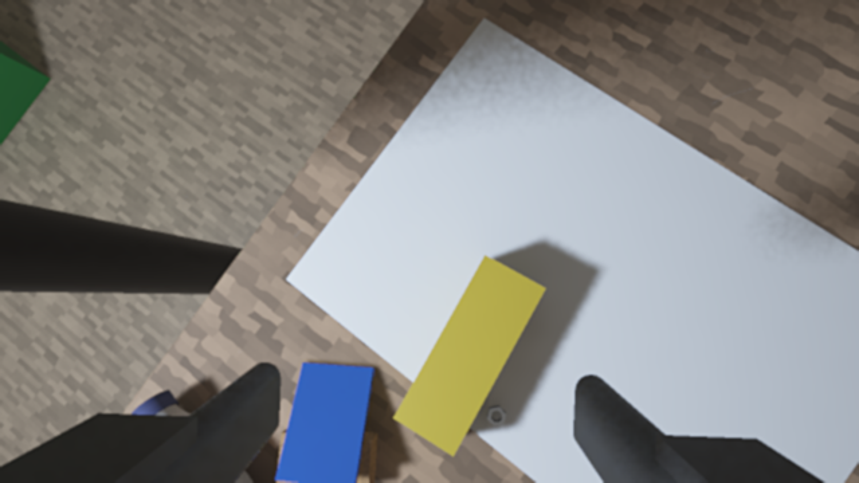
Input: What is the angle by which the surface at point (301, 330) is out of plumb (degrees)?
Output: 90 degrees.
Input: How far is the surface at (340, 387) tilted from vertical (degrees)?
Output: 67 degrees.
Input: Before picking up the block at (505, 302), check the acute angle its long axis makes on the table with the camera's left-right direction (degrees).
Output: 60 degrees.
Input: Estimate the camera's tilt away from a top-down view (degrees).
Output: 10 degrees.
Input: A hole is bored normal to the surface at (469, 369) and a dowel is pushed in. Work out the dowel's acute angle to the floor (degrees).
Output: 90 degrees.
